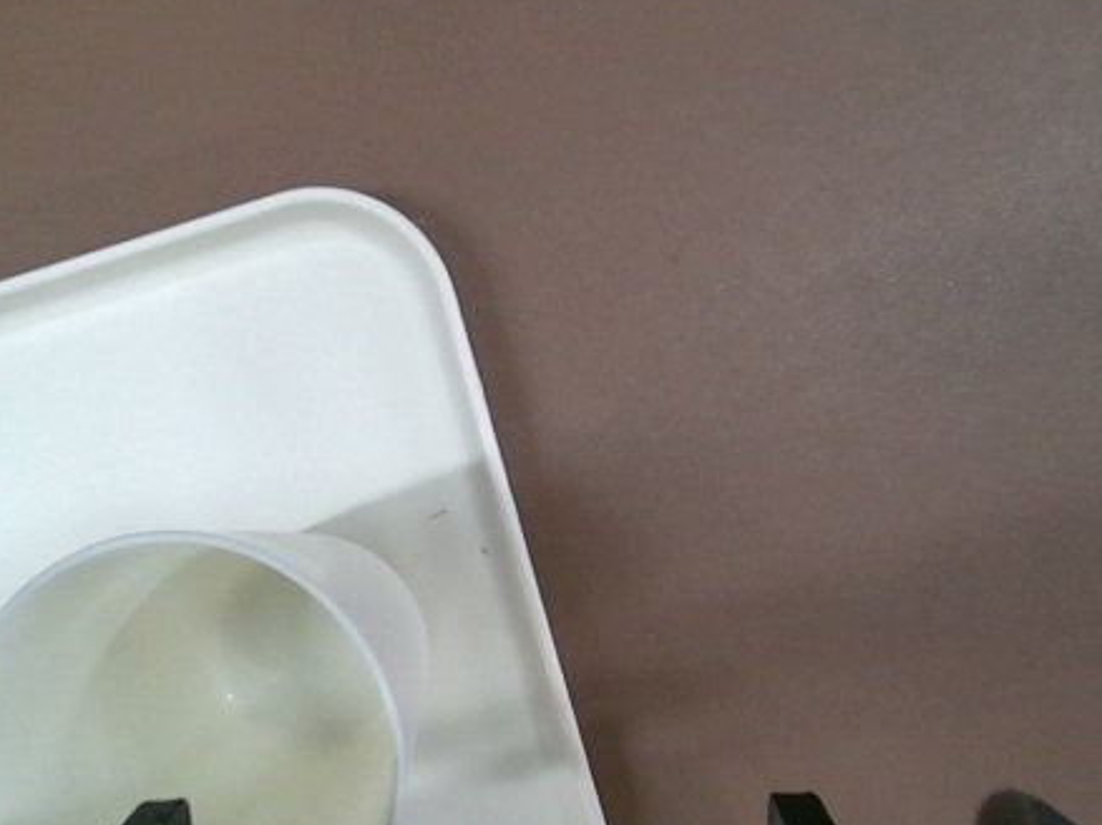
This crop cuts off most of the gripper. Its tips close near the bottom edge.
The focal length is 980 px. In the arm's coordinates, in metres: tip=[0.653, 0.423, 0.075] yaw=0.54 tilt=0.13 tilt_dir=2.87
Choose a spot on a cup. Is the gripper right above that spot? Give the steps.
Cup: at (240, 672)
Going straight down, the gripper lands at: (523, 697)
Offset right in the image ≈ -0.068 m
Offset up in the image ≈ 0.007 m
Image right, in the arm's axes = (cos(yaw), sin(yaw)) = (cos(0.54), sin(0.54)) = (0.858, 0.514)
Image up, in the arm's axes = (-sin(yaw), cos(yaw)) = (-0.514, 0.858)
Move = offset right × image right + offset up × image up = -0.068 × (0.858, 0.514) + 0.007 × (-0.514, 0.858) = (-0.062, -0.029) m
Target = tip + move = (0.653, 0.423) + (-0.062, -0.029) = (0.591, 0.394) m
Length of the move = √((-0.062)² + (-0.029)²) = 0.068 m
Lined up (within 0.02 m)? 0.068 ≥ 0.02, so no
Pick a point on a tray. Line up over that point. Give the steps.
Tray: at (250, 365)
Going straight down, the gripper lands at: (523, 697)
Offset right in the image ≈ -0.065 m
Offset up in the image ≈ 0.081 m
Image right, in the arm's axes = (cos(yaw), sin(yaw)) = (cos(0.54), sin(0.54)) = (0.858, 0.514)
Image up, in the arm's axes = (-sin(yaw), cos(yaw)) = (-0.514, 0.858)
Move = offset right × image right + offset up × image up = -0.065 × (0.858, 0.514) + 0.081 × (-0.514, 0.858) = (-0.097, 0.036) m
Target = tip + move = (0.653, 0.423) + (-0.097, 0.036) = (0.556, 0.459) m
Length of the move = √((-0.097)² + 0.036²) = 0.103 m
Already lined up (within 0.02 m)? 0.103 ≥ 0.02, so no
